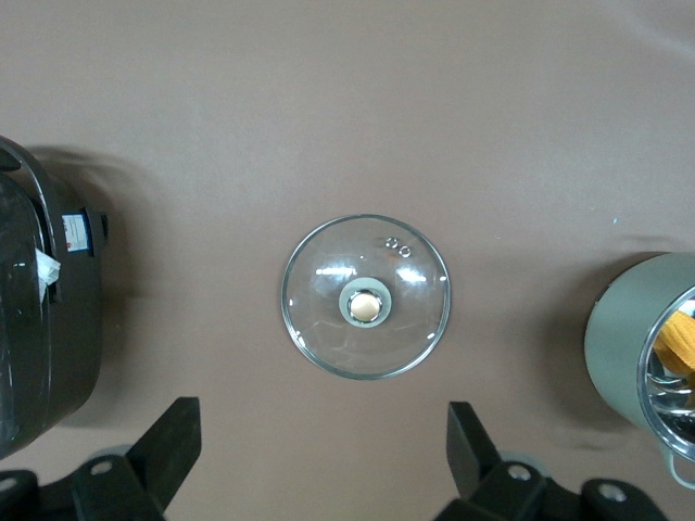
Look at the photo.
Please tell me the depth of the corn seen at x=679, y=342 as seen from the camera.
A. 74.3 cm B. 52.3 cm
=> B. 52.3 cm
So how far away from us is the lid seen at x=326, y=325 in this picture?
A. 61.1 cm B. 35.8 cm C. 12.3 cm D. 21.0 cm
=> A. 61.1 cm
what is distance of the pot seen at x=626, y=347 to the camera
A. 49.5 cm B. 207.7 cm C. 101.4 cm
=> A. 49.5 cm
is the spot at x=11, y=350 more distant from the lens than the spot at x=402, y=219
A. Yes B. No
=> B. No
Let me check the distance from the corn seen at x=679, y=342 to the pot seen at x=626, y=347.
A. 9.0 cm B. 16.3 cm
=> A. 9.0 cm
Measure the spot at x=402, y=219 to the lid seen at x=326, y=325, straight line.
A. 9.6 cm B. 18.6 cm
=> B. 18.6 cm
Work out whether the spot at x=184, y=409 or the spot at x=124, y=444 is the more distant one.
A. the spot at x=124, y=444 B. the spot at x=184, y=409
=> A. the spot at x=124, y=444
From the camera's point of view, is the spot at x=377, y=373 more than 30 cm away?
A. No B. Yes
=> B. Yes
